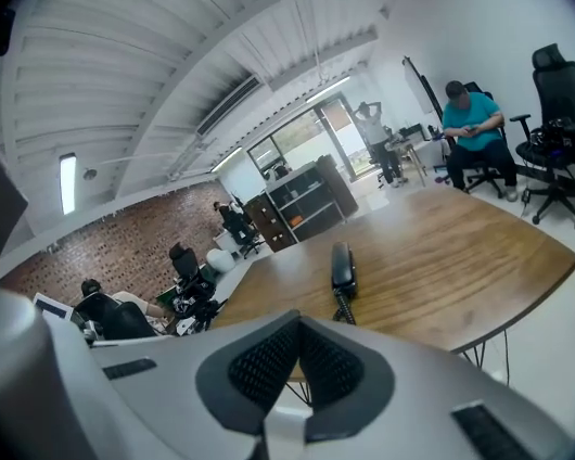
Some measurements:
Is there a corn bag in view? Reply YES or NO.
NO
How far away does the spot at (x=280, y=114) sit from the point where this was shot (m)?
3.81
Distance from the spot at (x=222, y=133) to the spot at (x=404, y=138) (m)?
3.47
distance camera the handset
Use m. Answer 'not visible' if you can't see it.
0.35
